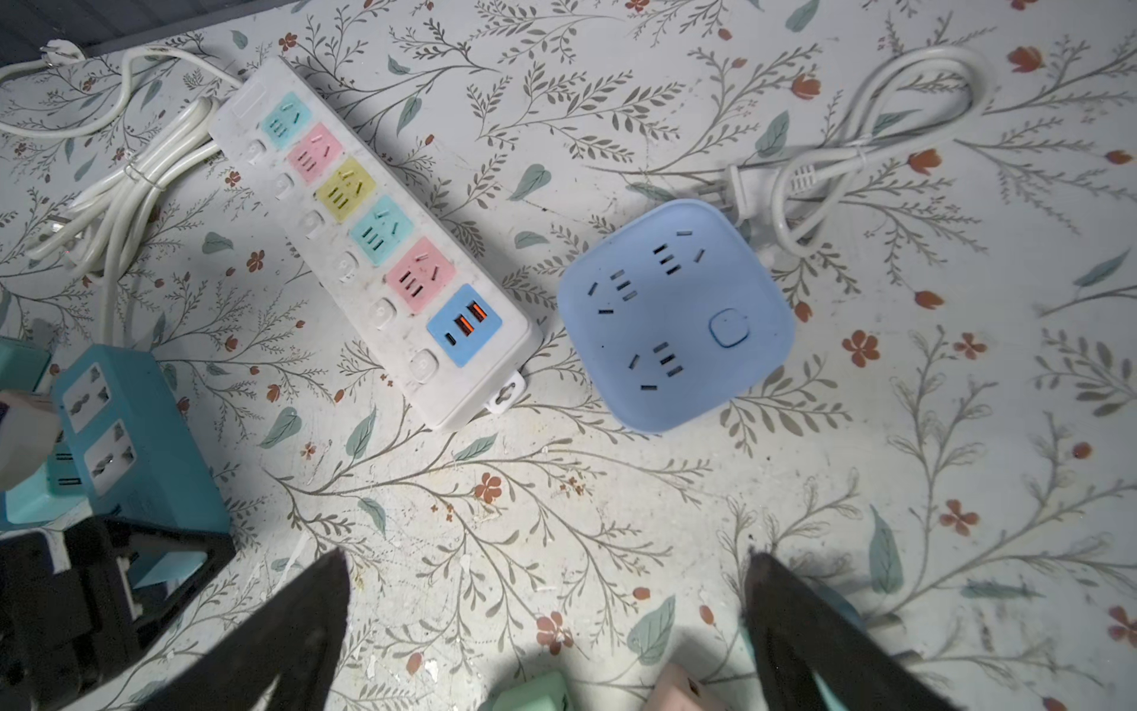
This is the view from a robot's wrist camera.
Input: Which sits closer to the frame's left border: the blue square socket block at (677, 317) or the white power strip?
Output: The white power strip.
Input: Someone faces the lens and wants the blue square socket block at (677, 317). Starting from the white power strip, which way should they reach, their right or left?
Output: Left.
